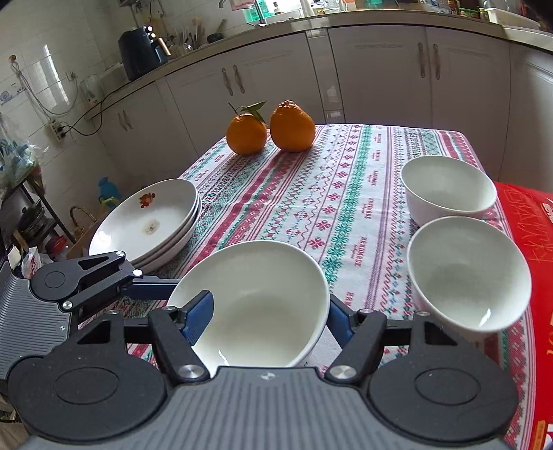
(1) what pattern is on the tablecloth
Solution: stripes with small floral prints
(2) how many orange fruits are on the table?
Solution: There are two orange fruits at the far end of the table.
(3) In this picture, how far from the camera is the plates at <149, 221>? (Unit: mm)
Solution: around 378 millimetres
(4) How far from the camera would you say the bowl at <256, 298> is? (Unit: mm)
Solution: around 168 millimetres
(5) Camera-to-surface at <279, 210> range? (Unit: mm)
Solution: around 329 millimetres
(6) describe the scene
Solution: A kitchen table with a patterned cloth holds white bowls, a stack of plates and some orange fruit, with black gripper fingers in the foreground. Behind it are grey cabinets under a counter, with a dark kettle and utensils on top. A desk lamp is lit at the left and something red shows at the right edge.
